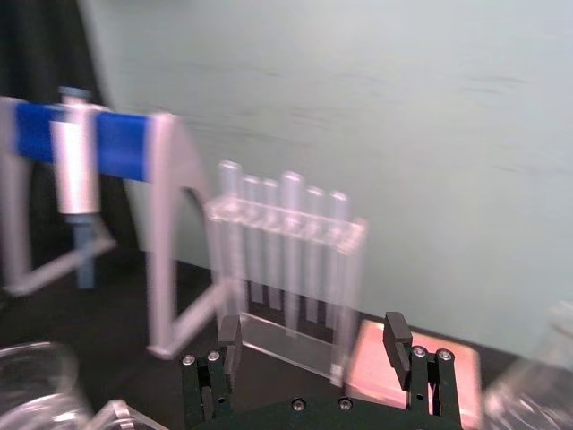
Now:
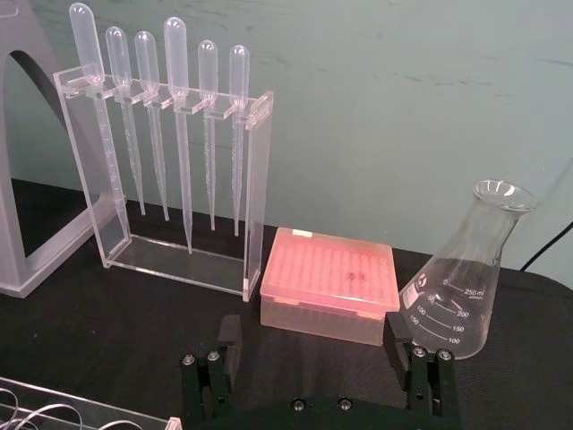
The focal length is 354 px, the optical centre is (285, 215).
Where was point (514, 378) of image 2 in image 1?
out of view
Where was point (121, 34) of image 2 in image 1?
[254, 181]
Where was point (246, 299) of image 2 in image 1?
[334, 383]
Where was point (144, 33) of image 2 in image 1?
[270, 181]
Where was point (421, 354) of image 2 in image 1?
on the gripper
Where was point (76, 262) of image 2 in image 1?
[203, 333]
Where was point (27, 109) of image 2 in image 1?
hidden
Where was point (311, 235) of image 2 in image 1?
hidden
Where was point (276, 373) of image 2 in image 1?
out of view
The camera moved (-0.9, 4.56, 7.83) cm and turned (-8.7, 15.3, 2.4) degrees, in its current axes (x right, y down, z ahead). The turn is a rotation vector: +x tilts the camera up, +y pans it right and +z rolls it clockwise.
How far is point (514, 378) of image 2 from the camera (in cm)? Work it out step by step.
Match in image 1: out of view, so can't triangulate
Estimated depth ≈ 27.5 cm
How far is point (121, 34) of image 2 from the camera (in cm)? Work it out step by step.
Match in image 1: (254, 181)
Lens distortion: small
Without the rotation = (254, 181) rotated by (8.7, -15.3, -2.4) degrees = (149, 125)
Shift in y = 125 − 34 = 91 px
Pixels from centre = 125 − 215 = -90 px
Depth = (focal length × move down − pixels from centre × move ahead) / shift = (354 × 4.56 − (-90) × 7.83) / 91 = (1614.24 − (-704.7)) / 91 = 2318.94 / 91 = 25.5 cm
